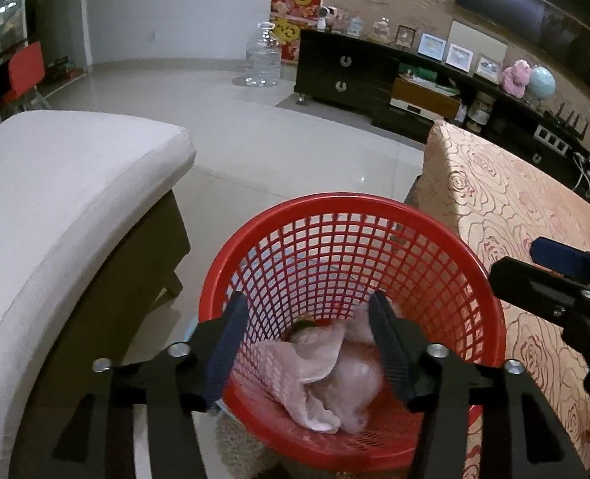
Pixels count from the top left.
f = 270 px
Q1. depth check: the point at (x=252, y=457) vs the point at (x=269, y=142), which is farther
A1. the point at (x=269, y=142)

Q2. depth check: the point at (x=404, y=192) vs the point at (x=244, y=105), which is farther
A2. the point at (x=244, y=105)

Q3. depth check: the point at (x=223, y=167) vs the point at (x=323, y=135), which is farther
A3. the point at (x=323, y=135)

